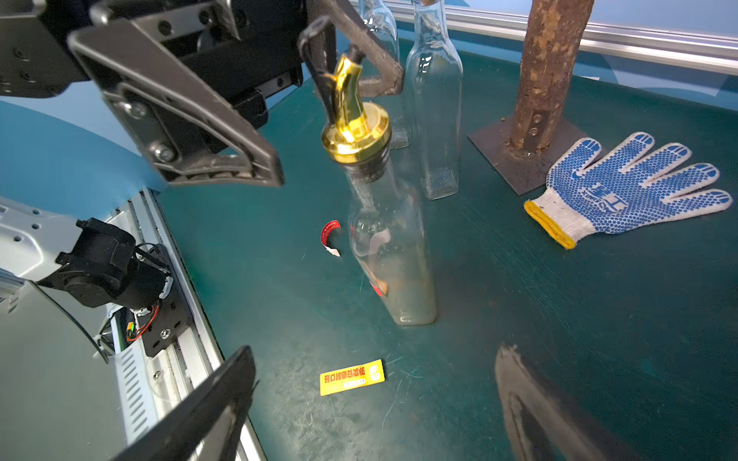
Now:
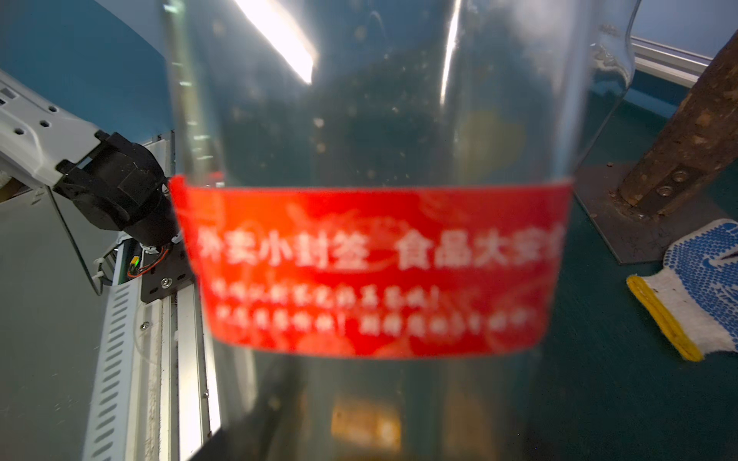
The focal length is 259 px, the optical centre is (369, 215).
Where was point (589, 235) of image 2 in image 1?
[495, 180]
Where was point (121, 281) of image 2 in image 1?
[123, 348]
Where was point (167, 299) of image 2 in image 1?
[170, 347]
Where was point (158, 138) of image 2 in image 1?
[117, 212]
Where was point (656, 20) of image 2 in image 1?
out of view
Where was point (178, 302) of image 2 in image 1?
[181, 347]
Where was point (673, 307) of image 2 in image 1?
[554, 215]
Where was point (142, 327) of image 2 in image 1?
[155, 377]
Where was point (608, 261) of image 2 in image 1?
[510, 196]
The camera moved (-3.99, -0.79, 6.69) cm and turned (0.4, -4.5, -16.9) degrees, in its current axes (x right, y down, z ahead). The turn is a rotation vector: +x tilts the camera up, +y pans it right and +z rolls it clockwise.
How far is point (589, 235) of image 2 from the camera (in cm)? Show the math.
Same point in image 1: (495, 180)
Lens distortion: small
With the camera's turn undone = (495, 180) rotated by (-0.4, 4.5, 16.9) degrees = (526, 223)
Shift in x = 526 - 589 = -63 px
Pixels from centre = 526 - 369 = 157 px
Depth = (focal length * move right - pixels from centre * move ahead) / shift = (259 * (-3.99) - 157 * 6.69) / (-63) = (-1033.41 - 1050.33) / (-63) = -2083.74 / (-63) = 33.1 cm
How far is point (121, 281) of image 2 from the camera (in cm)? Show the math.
Same point in image 1: (123, 348)
Lens distortion: small, but non-square pixels can throw off triangulation
Estimated depth ~ 37.3 cm
